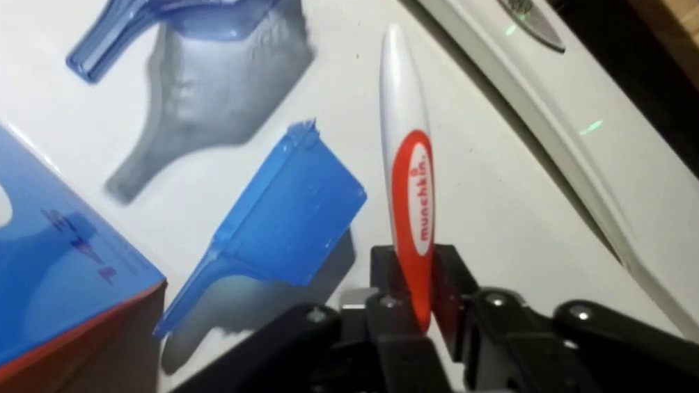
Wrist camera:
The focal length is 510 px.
Query: Which lies at a shorter distance from the camera: the spot at pixel [120, 386] or the spot at pixel [521, 138]? Use a full sentence.
Result: Between the spot at pixel [521, 138] and the spot at pixel [120, 386], the nearer to the camera turns out to be the spot at pixel [120, 386].
Query: what depth is the spot at pixel [151, 339] at
Measure in centimeters. Use a full sentence.
Result: The distance between the lens and the spot at pixel [151, 339] is 27.6 centimeters.
Query: Estimate the real-world distance between the spot at pixel [217, 329] and the spot at pixel [151, 339]. Measure in centimeters. Use a full sentence.
Result: The spot at pixel [151, 339] lies at a distance from the spot at pixel [217, 329] of about 3.7 centimeters.
Query: Give me the range from the camera to the spot at pixel [614, 301]. Measure in centimeters. Use a full sentence.
Result: The estimated depth of the spot at pixel [614, 301] from the camera is 31.7 centimeters.
Query: The spot at pixel [344, 126] — depth (centimeters)? Use a full sentence.
Result: Relative to the camera, the spot at pixel [344, 126] sits at a depth of 29.8 centimeters.
Query: How far is the spot at pixel [217, 329] from me, looking through this camera (centimeters)? Use a full sentence.
Result: In camera coordinates, the spot at pixel [217, 329] has a depth of 28.2 centimeters.
